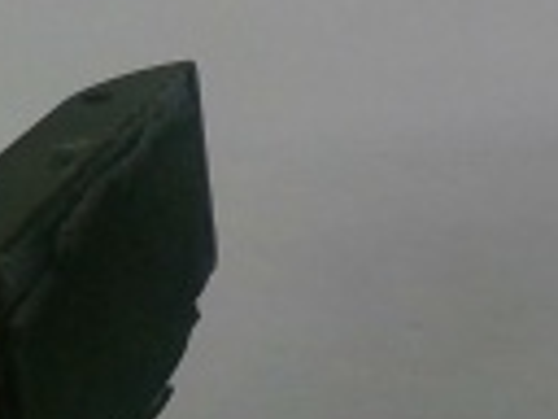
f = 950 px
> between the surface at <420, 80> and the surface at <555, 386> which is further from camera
The surface at <420, 80>.
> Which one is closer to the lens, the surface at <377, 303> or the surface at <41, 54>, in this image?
The surface at <377, 303>.
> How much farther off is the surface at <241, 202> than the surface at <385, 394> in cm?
2.7 centimetres.
